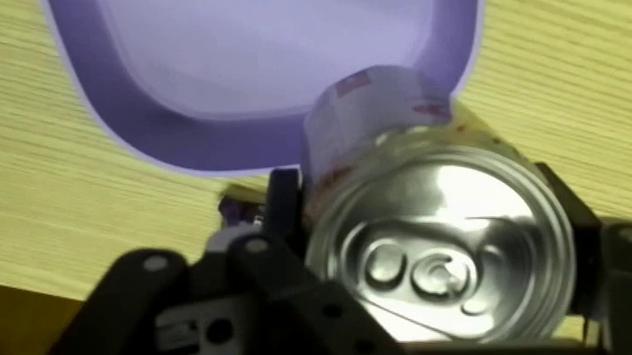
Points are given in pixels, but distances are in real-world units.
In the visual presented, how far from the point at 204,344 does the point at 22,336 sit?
1476 mm

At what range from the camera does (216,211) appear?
355 millimetres

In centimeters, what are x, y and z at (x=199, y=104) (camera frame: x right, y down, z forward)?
(-5.9, -3.7, 31.5)

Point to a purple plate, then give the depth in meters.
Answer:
(252,35), 0.298 meters

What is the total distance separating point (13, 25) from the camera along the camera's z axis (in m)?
0.286

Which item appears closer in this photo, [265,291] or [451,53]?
[265,291]

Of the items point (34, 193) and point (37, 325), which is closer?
point (34, 193)

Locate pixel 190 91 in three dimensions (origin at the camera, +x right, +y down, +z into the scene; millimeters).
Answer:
(-62, -43, 310)

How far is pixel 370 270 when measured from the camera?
0.441 feet

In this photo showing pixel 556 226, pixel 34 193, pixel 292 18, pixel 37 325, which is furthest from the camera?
pixel 37 325

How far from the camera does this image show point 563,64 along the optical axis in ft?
1.048

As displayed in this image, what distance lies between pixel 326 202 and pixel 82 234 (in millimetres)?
265

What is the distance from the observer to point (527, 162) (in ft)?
0.441

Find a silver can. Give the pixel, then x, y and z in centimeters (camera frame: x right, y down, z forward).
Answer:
(443,253), at (2.6, 1.5, 13.4)

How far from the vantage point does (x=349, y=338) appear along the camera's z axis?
92mm

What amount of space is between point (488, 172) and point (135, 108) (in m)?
0.210

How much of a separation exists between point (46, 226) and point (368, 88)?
0.251 metres

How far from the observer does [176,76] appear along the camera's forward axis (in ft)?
1.002

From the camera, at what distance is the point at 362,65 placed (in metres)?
0.310
